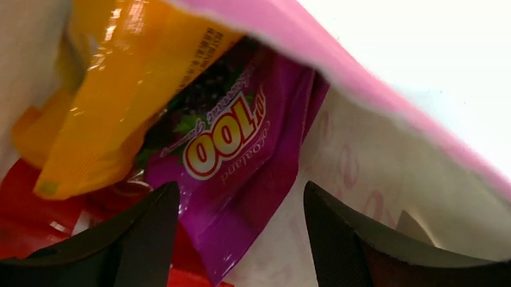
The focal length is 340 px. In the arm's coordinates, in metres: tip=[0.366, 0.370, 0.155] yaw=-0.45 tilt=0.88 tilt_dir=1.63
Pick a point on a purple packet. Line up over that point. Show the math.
Purple packet: at (229, 136)
Going straight down, the gripper lands at: (284, 164)
Gap right in the picture: about -0.027 m
Gap up in the picture: about 0.016 m
Picture right, in the arm's axes = (cos(yaw), sin(yaw)) = (cos(-0.45), sin(-0.45)) = (0.900, -0.435)
Picture up, in the arm's axes = (-sin(yaw), cos(yaw)) = (0.435, 0.900)
Move = gap right * picture right + gap up * picture up = -0.027 * (0.900, -0.435) + 0.016 * (0.435, 0.900) = (-0.017, 0.026) m
Goal = tip + move = (0.366, 0.370) + (-0.017, 0.026) = (0.349, 0.396) m
Distance to move = sqrt((-0.017)^2 + 0.026^2) = 0.031 m
Lined up already (within 0.02 m)? 0.031 >= 0.02, so no
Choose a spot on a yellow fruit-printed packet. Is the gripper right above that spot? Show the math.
Yellow fruit-printed packet: at (144, 48)
Going straight down, the gripper lands at: (284, 164)
Gap right in the picture: about -0.030 m
Gap up in the picture: about 0.057 m
Picture right, in the arm's axes = (cos(yaw), sin(yaw)) = (cos(-0.45), sin(-0.45)) = (0.900, -0.435)
Picture up, in the arm's axes = (-sin(yaw), cos(yaw)) = (0.435, 0.900)
Move = gap right * picture right + gap up * picture up = -0.030 * (0.900, -0.435) + 0.057 * (0.435, 0.900) = (-0.002, 0.064) m
Goal = tip + move = (0.366, 0.370) + (-0.002, 0.064) = (0.364, 0.434) m
Distance to move = sqrt((-0.002)^2 + 0.064^2) = 0.064 m
Lined up (within 0.02 m)? 0.064 >= 0.02, so no
